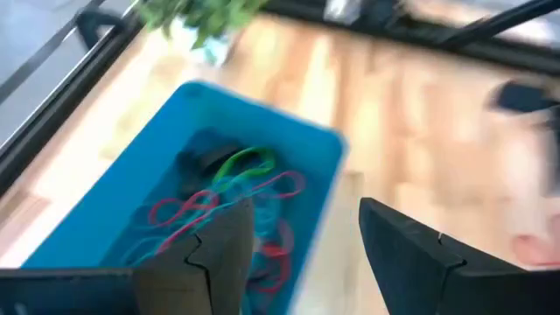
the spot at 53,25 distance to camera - 170.4 cm
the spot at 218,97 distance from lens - 31.0 cm
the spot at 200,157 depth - 31.1 cm
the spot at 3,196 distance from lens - 28.2 cm
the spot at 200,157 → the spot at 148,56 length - 20.6 cm
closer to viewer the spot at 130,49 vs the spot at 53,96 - the spot at 53,96
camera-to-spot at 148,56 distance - 40.8 cm
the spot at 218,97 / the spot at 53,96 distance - 20.7 cm
